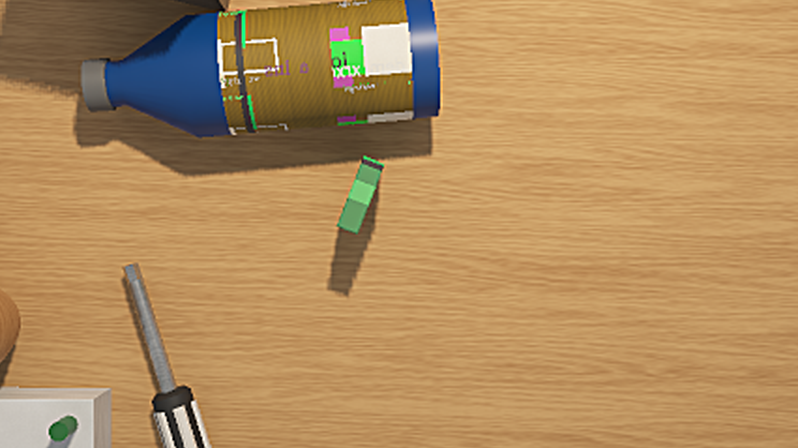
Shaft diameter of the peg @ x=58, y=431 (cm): 1.1 centimetres
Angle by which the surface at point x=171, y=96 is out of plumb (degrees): 50 deg
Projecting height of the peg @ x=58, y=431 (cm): 1.9 centimetres
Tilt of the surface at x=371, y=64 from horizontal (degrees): 13 deg
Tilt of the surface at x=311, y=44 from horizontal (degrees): 10 deg
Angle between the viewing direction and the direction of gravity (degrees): 3 deg
